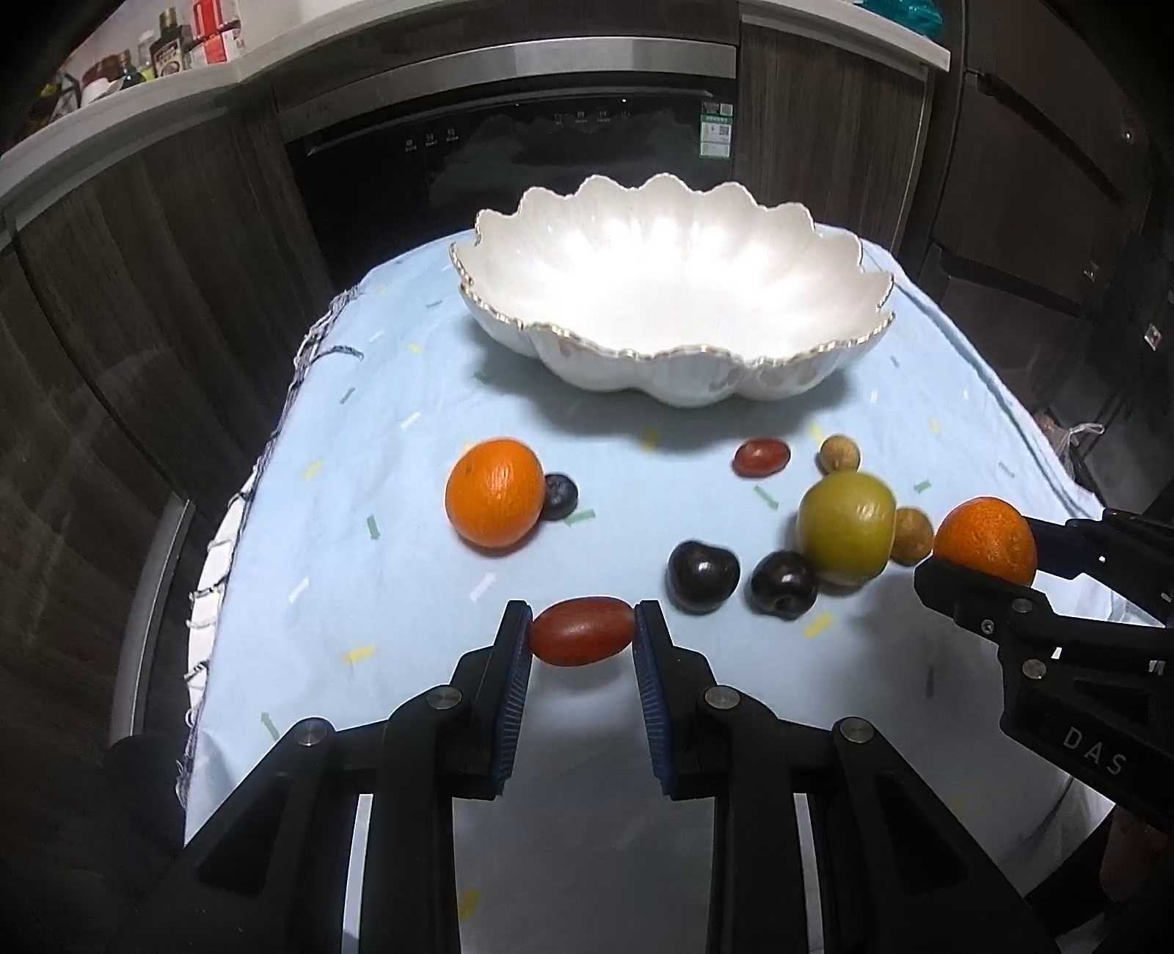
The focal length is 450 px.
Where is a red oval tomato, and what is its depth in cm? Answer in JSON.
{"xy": [582, 632], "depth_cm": 11.0}
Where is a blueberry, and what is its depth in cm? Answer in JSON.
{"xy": [560, 497], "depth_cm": 20.0}
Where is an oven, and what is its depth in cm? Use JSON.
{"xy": [514, 147], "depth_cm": 43.2}
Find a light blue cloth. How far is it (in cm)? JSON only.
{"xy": [412, 412], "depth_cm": 25.1}
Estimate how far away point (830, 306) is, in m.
0.26
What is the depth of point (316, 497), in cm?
21.7
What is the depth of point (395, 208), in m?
0.47
